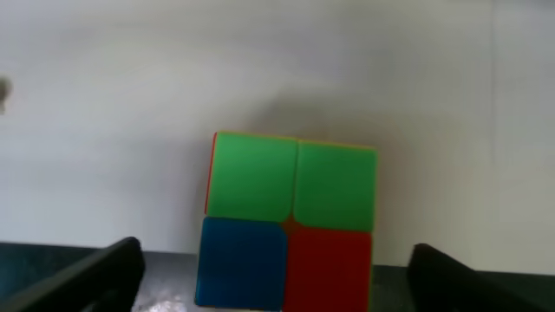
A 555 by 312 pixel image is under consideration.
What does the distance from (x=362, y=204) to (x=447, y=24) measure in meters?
0.12

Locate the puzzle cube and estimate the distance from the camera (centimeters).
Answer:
(290, 216), 9.8 centimeters

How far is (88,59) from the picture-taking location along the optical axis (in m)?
0.14

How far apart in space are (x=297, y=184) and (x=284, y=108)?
2.20 inches

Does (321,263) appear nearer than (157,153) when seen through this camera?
Yes

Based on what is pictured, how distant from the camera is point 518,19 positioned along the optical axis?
0.15 metres

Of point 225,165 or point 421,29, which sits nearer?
point 225,165

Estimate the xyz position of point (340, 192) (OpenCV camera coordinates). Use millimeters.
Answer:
(23, 12, 100)

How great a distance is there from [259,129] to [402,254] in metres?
0.09

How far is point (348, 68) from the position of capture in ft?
0.48

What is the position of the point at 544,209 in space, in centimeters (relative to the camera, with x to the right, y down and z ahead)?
(13.7, 2.6, 14.4)

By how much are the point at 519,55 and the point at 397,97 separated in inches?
2.89

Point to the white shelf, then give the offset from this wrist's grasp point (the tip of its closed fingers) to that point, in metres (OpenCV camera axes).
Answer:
(103, 173), offset (-0.082, -0.023, 0.035)

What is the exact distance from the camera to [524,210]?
14.3 centimetres

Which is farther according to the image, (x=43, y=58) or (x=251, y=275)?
(x=43, y=58)

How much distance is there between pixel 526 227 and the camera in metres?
0.14

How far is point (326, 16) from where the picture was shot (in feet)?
0.49

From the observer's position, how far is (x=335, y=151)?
0.10 meters

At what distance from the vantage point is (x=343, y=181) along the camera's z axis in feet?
0.33
